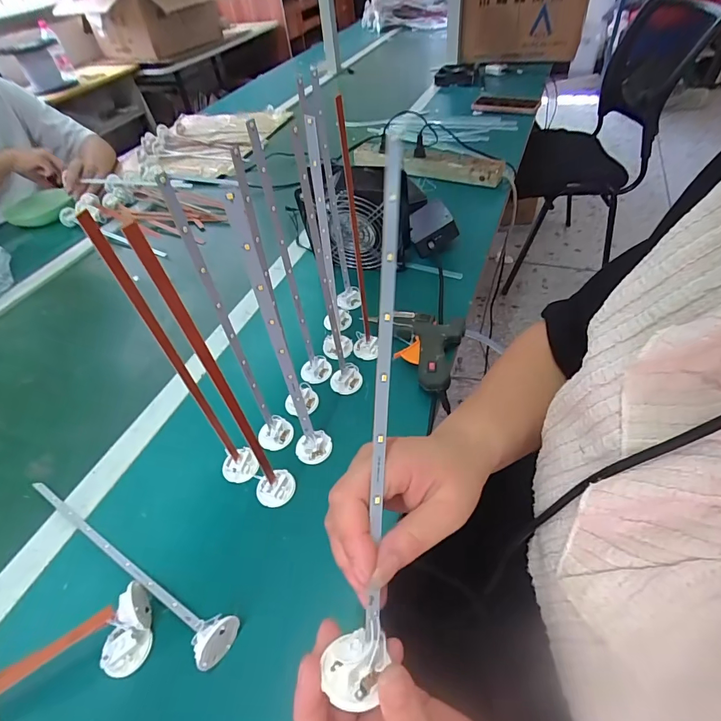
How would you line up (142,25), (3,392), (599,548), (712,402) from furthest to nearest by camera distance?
1. (142,25)
2. (3,392)
3. (599,548)
4. (712,402)

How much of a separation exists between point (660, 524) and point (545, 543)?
3.14 inches

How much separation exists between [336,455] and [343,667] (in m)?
0.244

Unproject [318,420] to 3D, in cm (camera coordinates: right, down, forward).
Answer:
(-4.8, 6.9, 47.0)

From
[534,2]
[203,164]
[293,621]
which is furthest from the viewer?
[534,2]

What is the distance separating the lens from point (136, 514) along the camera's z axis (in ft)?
1.373

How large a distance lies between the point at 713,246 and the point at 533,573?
22.6 cm

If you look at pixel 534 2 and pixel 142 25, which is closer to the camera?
pixel 534 2

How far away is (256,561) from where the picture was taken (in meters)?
0.385

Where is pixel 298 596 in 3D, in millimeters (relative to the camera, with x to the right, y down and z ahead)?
(-57, 214, 374)

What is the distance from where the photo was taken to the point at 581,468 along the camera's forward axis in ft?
0.809

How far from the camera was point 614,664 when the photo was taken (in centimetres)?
20.0

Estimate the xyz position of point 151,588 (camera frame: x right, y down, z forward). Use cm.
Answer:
(-18.1, 19.7, 35.6)

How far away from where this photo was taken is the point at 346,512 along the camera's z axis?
0.707 feet

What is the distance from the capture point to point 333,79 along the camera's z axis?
4.433 ft

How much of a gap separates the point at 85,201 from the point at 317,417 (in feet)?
2.393

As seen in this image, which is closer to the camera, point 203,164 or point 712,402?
point 712,402

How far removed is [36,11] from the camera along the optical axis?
1518 millimetres

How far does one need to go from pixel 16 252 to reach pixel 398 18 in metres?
1.501

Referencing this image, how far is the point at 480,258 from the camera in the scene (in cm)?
96.1

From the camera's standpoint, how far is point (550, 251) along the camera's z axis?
69.65 inches

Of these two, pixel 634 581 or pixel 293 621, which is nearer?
pixel 634 581

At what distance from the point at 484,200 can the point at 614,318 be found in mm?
664
